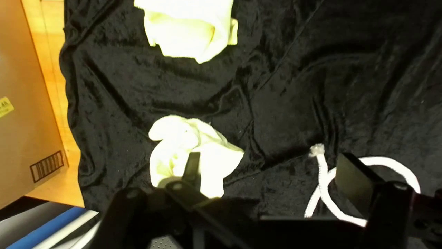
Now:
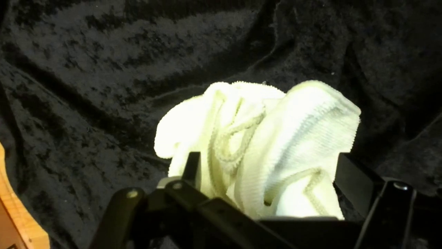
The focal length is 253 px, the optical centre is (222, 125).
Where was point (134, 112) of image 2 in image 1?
[143, 110]
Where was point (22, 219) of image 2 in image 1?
[67, 138]
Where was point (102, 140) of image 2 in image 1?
[122, 116]
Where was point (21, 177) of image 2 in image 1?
[73, 119]
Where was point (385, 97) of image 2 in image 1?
[261, 149]
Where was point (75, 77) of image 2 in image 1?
[117, 82]
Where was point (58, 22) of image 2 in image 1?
[116, 51]
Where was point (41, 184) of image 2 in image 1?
[83, 126]
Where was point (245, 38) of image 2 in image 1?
[208, 99]
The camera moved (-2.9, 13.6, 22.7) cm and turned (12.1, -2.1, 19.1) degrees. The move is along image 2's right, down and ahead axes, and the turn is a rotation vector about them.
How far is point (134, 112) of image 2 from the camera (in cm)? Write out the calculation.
Same point in image 1: (143, 110)
Lens distortion: small
Corrected for the turn = (143, 110) rotated by (-12.1, 2.1, -19.1) degrees = (160, 188)
Disparity in y = 188 - 112 = 76 px
Pixels from centre = 188 - 125 = 63 px
Depth = (focal length × move down - pixels from centre × move ahead) / disparity = (253 × 13.6 - 63 × 22.7) / 76 = (3440.8 - 1430.1) / 76 = 2010.7 / 76 = 26.5 cm
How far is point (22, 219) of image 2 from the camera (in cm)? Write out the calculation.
Same point in image 1: (67, 138)
Lens distortion: small
Corrected for the turn = (67, 138) rotated by (-12.1, 2.1, -19.1) degrees = (93, 242)
Disparity in x = 93 - 22 = 71 px
Pixels from centre = 93 - 222 = -129 px
Depth = (focal length × move right - pixels from centre × move ahead) / disparity = (253 × (-2.9) - (-129) × 22.7) / 71 = (-733.7 - (-2928.3)) / 71 = 2194.6 / 71 = 30.9 cm
